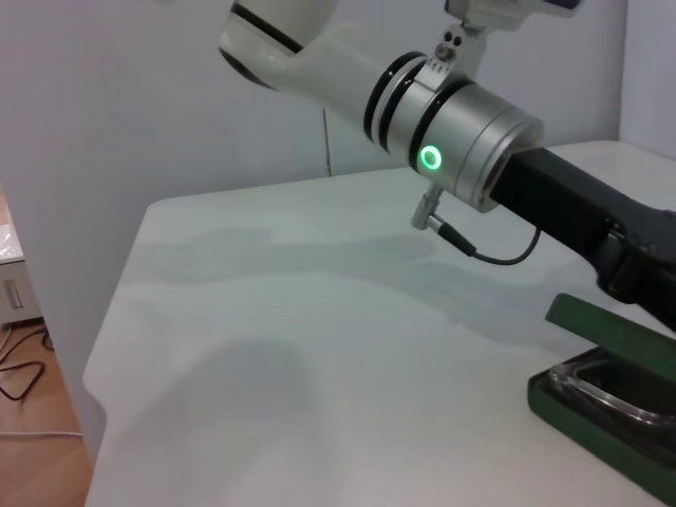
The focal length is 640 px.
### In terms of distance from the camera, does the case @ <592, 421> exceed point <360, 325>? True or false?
false

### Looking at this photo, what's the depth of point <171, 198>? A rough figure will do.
I'd say 78 centimeters.

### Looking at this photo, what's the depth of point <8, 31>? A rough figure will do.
Point <8, 31> sits about 68 centimeters away.

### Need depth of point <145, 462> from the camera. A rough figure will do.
Close to 34 centimeters.

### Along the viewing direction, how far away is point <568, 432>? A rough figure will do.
Roughly 32 centimeters.

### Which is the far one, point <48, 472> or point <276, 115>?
Point <48, 472>, it's more distant.

